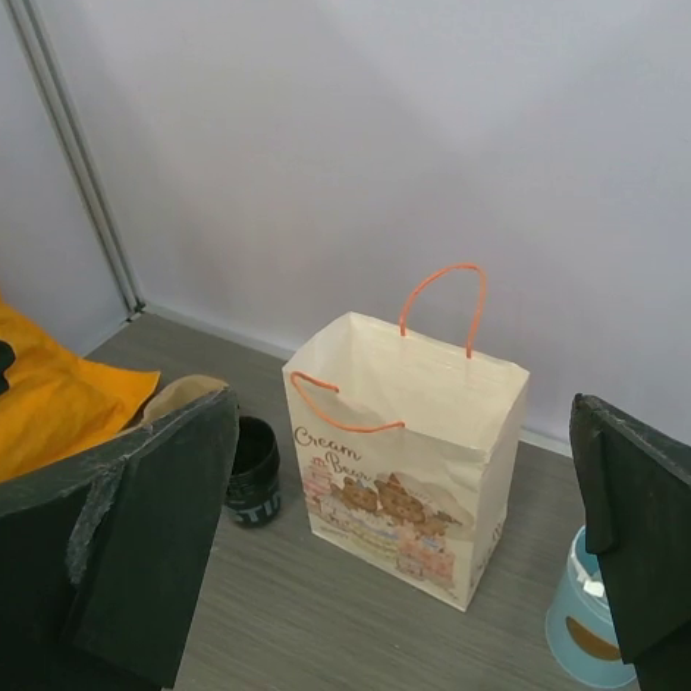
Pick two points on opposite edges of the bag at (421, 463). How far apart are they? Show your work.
Actual span ≈ 31.3 cm
Opposite edges: (395, 326), (448, 601)
Span in the image = √((448 - 395)² + (601 - 326)²) = 280 px
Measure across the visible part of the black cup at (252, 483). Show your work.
Actual span ≈ 13.4 cm
Opposite edges: (252, 417), (252, 525)
Span in the image = 525 - 417 = 108 px
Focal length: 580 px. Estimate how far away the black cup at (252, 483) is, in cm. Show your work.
Depth = focal length × actual span / span in the image = 580 × 13.4 / 108 = 72.0 cm
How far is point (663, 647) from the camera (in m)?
0.094
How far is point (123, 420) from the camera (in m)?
0.848
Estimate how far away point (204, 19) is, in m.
0.694
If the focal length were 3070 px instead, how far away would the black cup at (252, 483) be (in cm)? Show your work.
Depth = focal length × actual span / span in the image = 3070 × 13.4 / 108 = 380.9 cm
